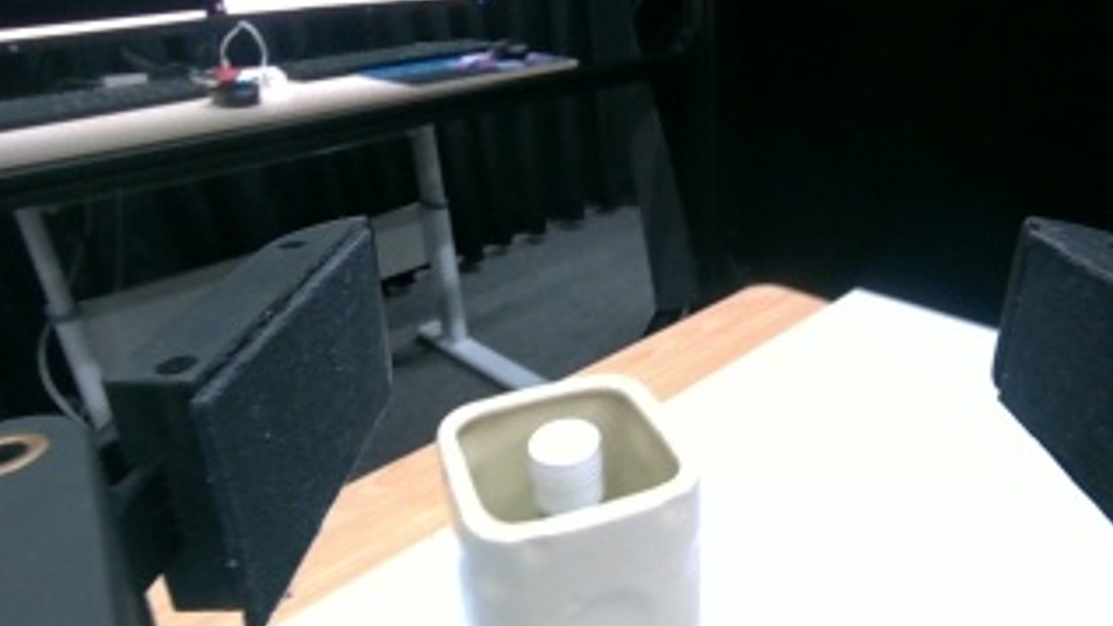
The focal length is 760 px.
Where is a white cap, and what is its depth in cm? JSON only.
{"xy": [568, 473], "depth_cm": 27.0}
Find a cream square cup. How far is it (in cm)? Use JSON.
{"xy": [579, 578], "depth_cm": 24.0}
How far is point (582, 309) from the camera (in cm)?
211.7
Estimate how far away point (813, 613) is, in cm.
33.1
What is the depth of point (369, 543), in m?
0.408
